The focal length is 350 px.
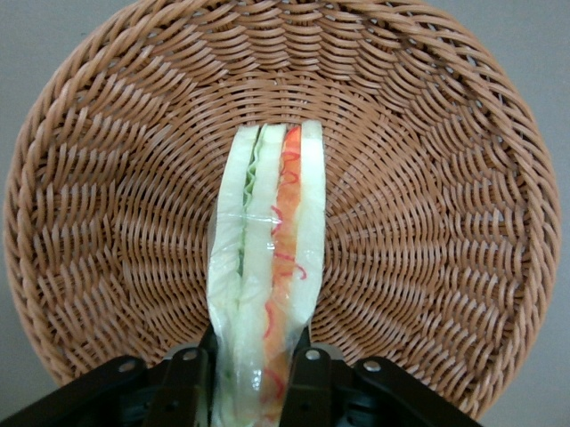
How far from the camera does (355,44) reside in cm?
17.5

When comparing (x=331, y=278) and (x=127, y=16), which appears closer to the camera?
(x=127, y=16)

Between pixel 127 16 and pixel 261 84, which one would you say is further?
pixel 261 84

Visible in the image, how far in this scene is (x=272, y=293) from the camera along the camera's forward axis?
0.442 ft

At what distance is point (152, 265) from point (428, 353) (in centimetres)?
19.0

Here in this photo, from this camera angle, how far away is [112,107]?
0.184 metres

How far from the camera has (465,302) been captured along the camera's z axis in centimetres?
21.3

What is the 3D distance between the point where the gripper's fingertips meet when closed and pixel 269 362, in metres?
0.038

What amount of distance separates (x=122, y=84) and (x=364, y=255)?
170 millimetres

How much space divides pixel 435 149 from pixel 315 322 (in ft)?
0.444

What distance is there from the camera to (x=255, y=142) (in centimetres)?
16.9

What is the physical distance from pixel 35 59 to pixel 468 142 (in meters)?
0.262

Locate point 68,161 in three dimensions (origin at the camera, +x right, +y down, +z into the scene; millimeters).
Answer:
(-118, -31, 185)

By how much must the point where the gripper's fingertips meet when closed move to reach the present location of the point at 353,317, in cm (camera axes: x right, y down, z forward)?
(5.6, 1.4, 6.9)

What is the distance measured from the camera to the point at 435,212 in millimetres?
216

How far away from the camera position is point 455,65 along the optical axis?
15.9 cm

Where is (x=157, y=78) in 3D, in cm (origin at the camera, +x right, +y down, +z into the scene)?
(-7.0, -7.5, 18.4)

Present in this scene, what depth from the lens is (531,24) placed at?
210mm

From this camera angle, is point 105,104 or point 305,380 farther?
point 105,104

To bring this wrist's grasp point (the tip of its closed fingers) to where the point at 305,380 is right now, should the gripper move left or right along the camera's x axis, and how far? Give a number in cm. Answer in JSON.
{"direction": "right", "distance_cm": 1.7}

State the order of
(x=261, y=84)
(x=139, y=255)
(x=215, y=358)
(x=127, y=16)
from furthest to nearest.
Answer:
(x=139, y=255) > (x=261, y=84) > (x=127, y=16) > (x=215, y=358)

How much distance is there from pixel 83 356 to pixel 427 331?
21.8 centimetres

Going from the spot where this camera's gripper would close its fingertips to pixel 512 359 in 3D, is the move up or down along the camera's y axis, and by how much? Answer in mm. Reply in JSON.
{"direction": "down", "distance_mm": 26}

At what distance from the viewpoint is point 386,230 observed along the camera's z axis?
219 millimetres

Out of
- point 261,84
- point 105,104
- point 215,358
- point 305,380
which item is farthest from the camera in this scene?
point 261,84

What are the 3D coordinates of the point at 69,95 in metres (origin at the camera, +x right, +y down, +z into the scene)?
(-0.105, -0.059, 0.164)

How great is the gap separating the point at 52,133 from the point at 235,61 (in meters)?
0.103
